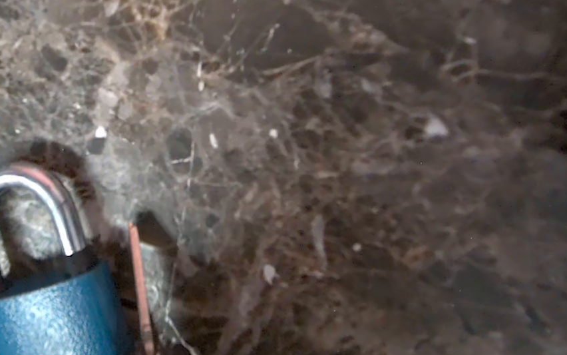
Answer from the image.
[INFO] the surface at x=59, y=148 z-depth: 10.2 cm
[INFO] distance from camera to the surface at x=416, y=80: 10.1 cm
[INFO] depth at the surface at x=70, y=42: 9.7 cm
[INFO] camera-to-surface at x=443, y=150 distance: 10.4 cm
